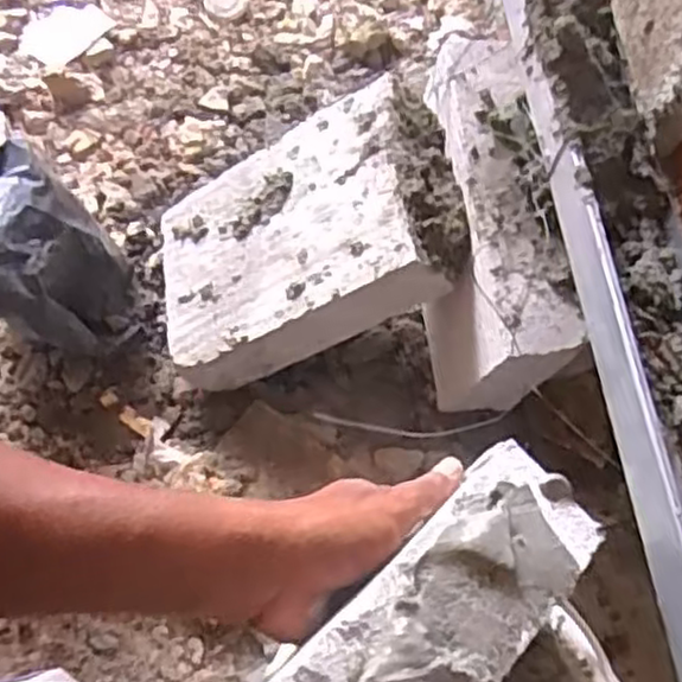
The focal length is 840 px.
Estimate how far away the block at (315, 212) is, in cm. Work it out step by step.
Edge pixels: (164, 321), (450, 164)
True size ≈ 32.1 cm
Size in pixels = √((450 - 164)² + (321 - 164)²) = 326 px
Distance = focal length · true size / size in pixels = 840 · 32.1 / 326 = 82.7 cm
